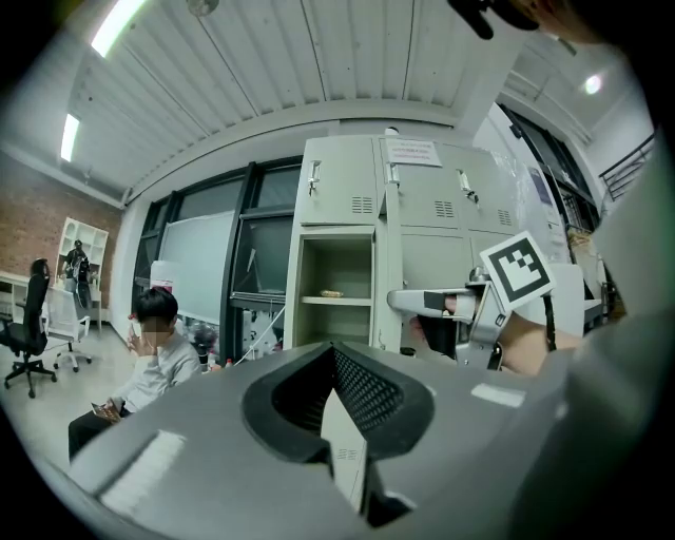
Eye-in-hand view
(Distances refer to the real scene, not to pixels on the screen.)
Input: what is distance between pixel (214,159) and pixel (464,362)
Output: Around 248.3 centimetres.
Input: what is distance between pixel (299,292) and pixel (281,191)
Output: Around 147.6 centimetres.
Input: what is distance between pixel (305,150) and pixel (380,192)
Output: Around 38.0 centimetres.
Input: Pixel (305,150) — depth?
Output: Around 58.0 centimetres.
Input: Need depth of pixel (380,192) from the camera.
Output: Around 50.6 centimetres.
